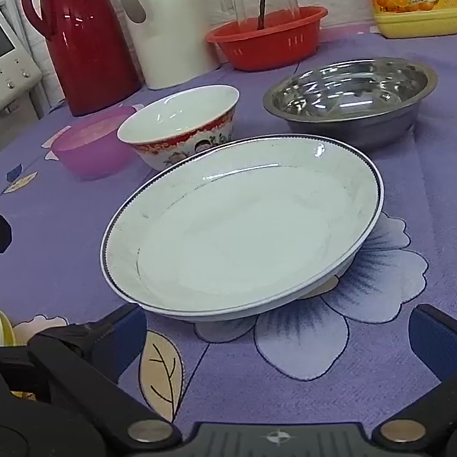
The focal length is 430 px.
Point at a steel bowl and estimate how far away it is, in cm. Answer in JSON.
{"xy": [350, 98], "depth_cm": 37.9}
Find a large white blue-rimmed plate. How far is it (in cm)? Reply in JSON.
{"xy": [242, 228], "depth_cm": 28.3}
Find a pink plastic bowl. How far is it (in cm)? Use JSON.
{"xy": [89, 147], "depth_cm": 38.5}
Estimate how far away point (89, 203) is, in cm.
37.1
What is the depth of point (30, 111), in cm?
83.2
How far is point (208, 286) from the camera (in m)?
0.244
